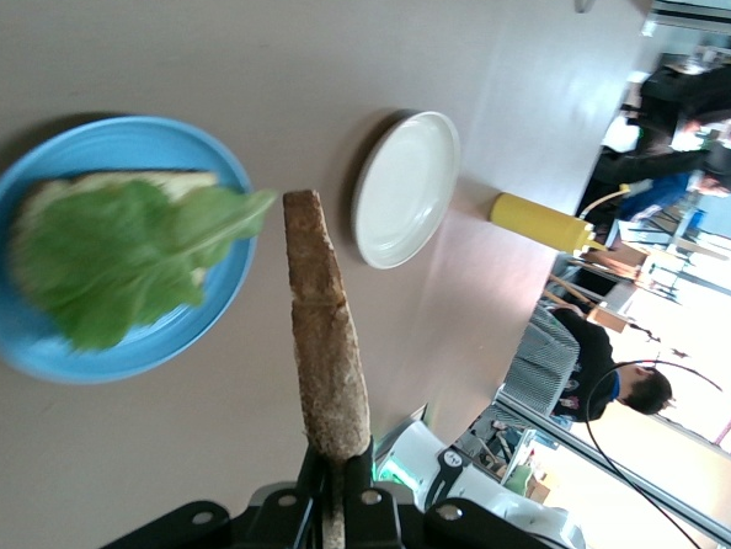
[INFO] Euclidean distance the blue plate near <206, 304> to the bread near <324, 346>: 31.6 centimetres
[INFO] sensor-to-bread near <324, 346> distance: 13.6 centimetres
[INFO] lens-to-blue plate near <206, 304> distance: 42.4 centimetres
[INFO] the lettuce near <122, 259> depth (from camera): 31.8 centimetres
